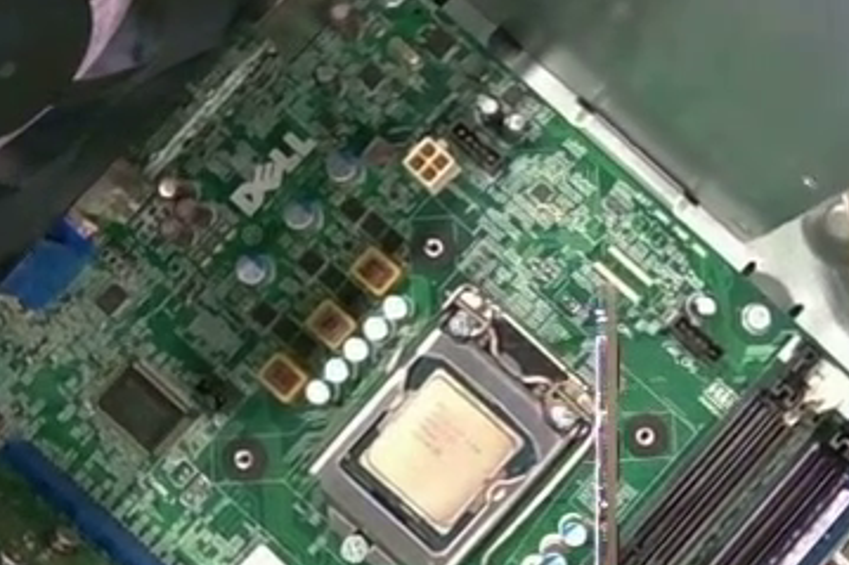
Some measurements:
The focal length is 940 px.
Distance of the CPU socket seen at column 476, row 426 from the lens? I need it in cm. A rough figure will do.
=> I'd estimate 24 cm.
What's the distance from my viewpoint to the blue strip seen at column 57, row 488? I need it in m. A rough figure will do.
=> Roughly 0.24 m from the viewpoint.
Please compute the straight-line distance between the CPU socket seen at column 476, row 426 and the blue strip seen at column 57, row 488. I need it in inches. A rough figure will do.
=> That's roughly 4 in.
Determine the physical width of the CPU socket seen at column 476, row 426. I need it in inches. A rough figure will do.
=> It measures about 3 in.
